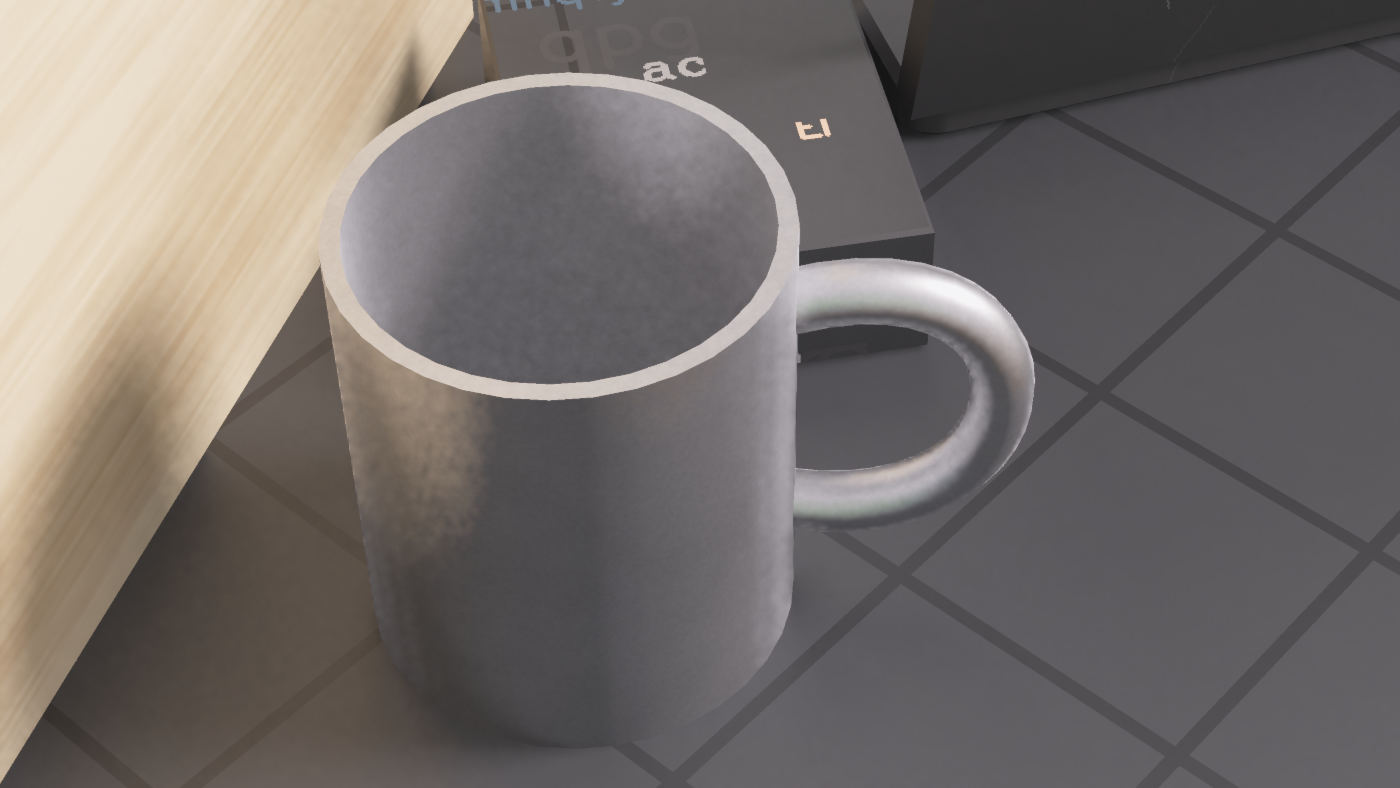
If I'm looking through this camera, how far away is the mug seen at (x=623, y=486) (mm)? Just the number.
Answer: 388
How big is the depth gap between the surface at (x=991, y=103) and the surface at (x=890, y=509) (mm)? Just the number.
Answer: 92
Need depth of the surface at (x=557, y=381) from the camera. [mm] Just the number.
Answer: 467
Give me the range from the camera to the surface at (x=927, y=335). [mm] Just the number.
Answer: 489
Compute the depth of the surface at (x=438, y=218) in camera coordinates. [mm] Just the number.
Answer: 429
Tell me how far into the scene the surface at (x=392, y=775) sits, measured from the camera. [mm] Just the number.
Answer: 428
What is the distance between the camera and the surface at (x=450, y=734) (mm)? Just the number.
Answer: 433
